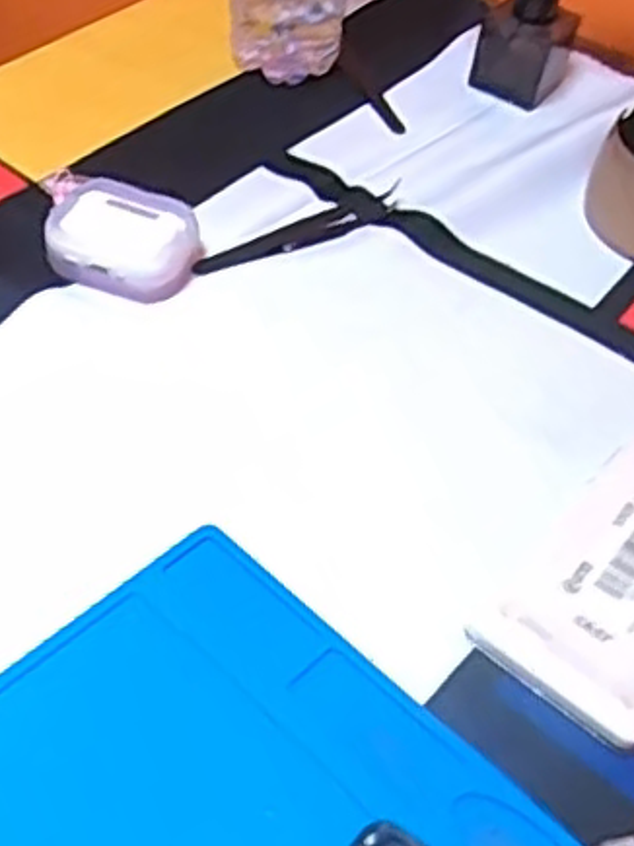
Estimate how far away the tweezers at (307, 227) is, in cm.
53.7
